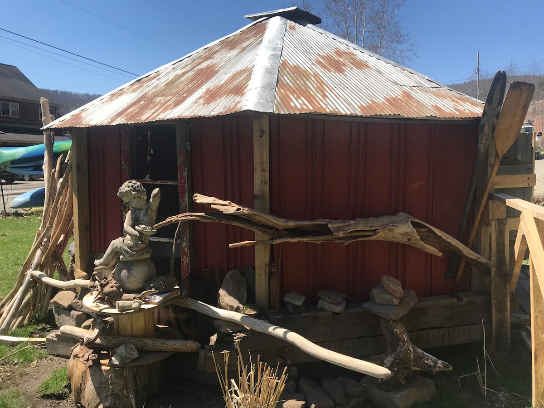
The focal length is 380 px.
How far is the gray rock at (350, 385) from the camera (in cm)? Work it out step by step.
Edge pixels: (336, 378), (364, 394)
Actual size ≈ 35.6 cm
Apparent size = √((364 - 336)² + (394 - 378)²) = 32 px
Distance = focal length × actual size / apparent size = 380 × 35.6 / 32 = 422.8 cm
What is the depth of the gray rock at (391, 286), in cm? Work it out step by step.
Edge pixels: (381, 277), (403, 293)
Actual size ≈ 30.9 cm
Apparent size = √((403 - 381)² + (293 - 277)²) = 27 px
Distance = focal length × actual size / apparent size = 380 × 30.9 / 27 = 434.9 cm
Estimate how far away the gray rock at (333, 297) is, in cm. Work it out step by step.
Edge pixels: (317, 293), (344, 298)
Actual size ≈ 34.1 cm
Apparent size = √((344 - 317)² + (298 - 293)²) = 27 px
Distance = focal length × actual size / apparent size = 380 × 34.1 / 27 = 479.9 cm
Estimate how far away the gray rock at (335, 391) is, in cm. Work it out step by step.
Edge pixels: (323, 378), (345, 404)
Actual size ≈ 38.3 cm
Apparent size = √((345 - 323)² + (404 - 378)²) = 34 px
Distance = focal length × actual size / apparent size = 380 × 38.3 / 34 = 428.1 cm
